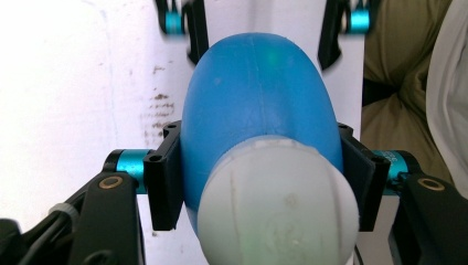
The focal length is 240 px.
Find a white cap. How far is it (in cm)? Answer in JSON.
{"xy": [278, 218], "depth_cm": 5.2}
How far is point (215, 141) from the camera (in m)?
0.07
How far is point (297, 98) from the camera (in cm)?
7.9
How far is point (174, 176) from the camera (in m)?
0.08
